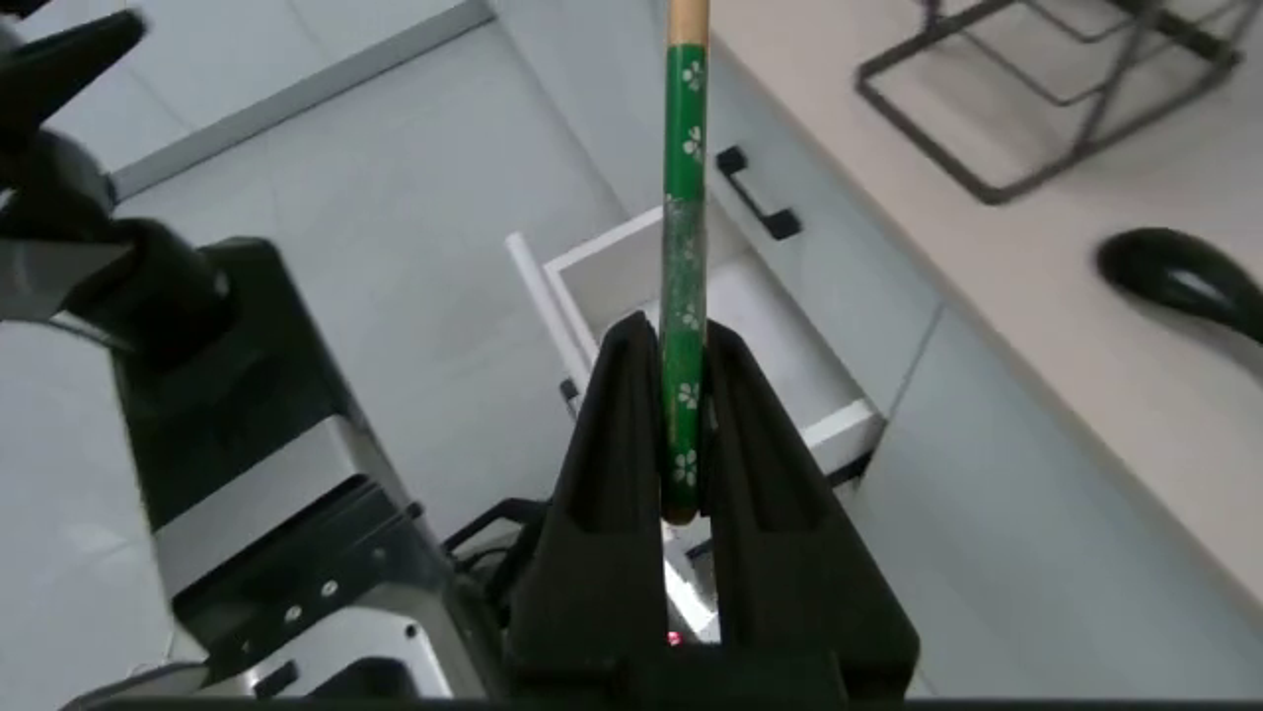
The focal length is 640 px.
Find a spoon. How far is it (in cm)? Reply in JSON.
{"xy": [1159, 265], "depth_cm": 27.3}
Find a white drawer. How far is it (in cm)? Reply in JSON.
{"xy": [594, 285], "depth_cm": 75.3}
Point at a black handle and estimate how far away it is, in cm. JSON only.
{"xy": [782, 224], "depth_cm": 48.9}
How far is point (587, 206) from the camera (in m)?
1.336
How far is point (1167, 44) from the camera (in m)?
0.330
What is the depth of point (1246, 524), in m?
0.242
